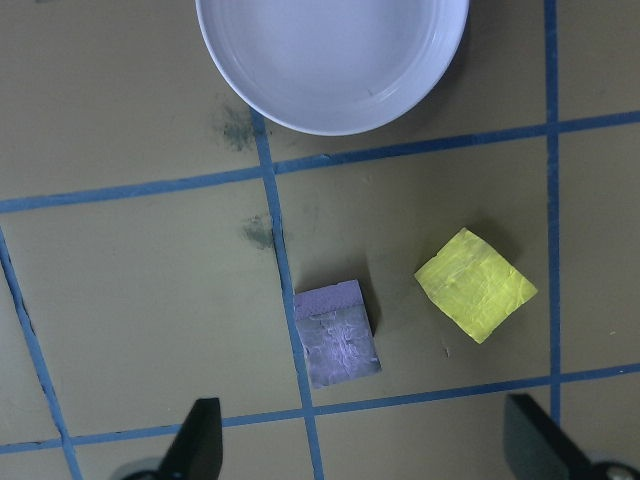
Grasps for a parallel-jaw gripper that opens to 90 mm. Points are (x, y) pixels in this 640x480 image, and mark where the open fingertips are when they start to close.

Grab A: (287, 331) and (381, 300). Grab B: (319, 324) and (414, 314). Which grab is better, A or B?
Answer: A

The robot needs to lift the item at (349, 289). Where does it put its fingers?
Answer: [[294, 341], [381, 318]]

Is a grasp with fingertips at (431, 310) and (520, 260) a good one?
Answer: Yes

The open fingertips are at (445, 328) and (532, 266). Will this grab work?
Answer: Yes

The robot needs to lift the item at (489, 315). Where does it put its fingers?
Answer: [[434, 310], [508, 251]]

